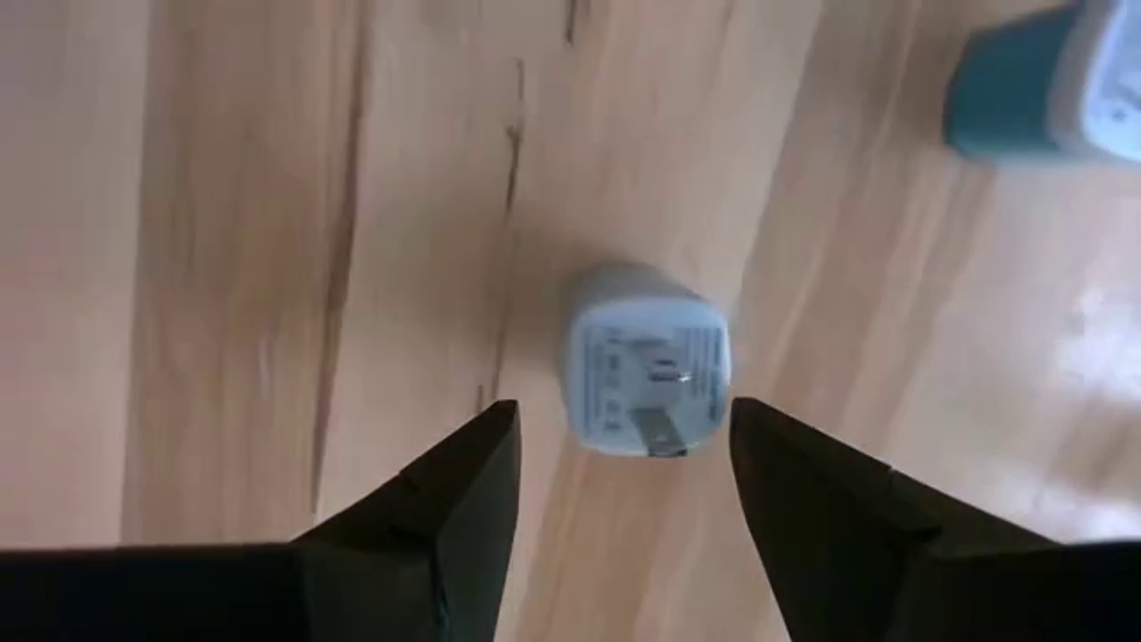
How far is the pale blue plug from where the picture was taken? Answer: 106 millimetres
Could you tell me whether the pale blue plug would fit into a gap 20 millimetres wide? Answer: No
